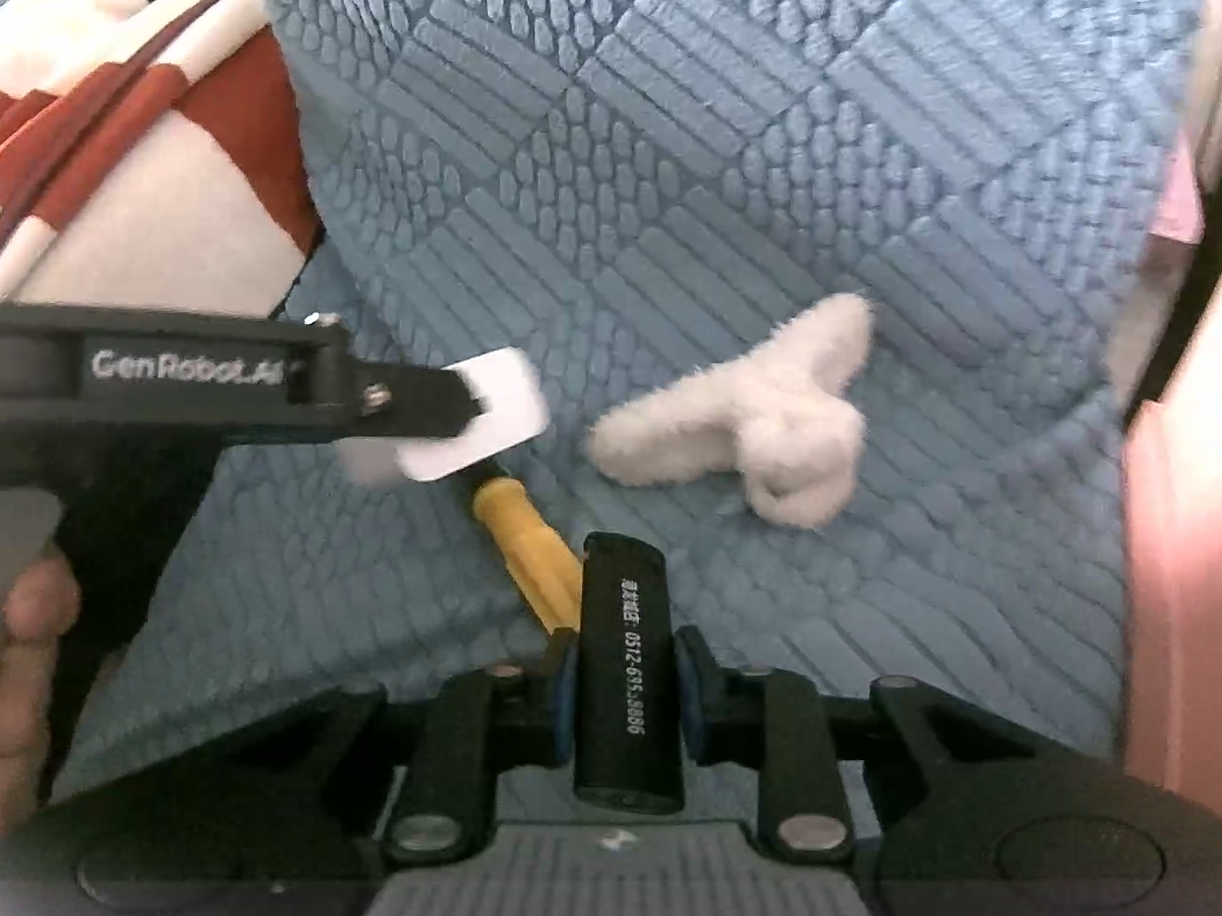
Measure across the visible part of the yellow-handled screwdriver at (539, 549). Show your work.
True size ≈ 2.1 cm
Opposite edges: (507, 569), (561, 537)
Apparent size = √((561 − 507)² + (569 − 537)²) = 63 px
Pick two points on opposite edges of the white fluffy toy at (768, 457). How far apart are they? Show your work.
True size ≈ 6.1 cm
Opposite edges: (720, 363), (805, 528)
Apparent size = √((805 − 720)² + (528 − 363)²) = 186 px
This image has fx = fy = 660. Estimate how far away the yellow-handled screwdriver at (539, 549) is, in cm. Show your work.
Depth = focal length × true size ÷ apparent size = 660 × 2.1 ÷ 63 = 22.0 cm
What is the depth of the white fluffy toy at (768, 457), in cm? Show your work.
Depth = focal length × true size ÷ apparent size = 660 × 6.1 ÷ 186 = 21.6 cm
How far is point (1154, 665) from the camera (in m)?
0.15
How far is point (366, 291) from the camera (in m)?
0.27
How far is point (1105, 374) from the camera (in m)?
0.20
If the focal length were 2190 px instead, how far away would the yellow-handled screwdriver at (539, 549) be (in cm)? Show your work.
Depth = focal length × true size ÷ apparent size = 2190 × 2.1 ÷ 63 = 73.0 cm
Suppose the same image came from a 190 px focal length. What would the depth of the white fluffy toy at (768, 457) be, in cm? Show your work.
Depth = focal length × true size ÷ apparent size = 190 × 6.1 ÷ 186 = 6.2 cm
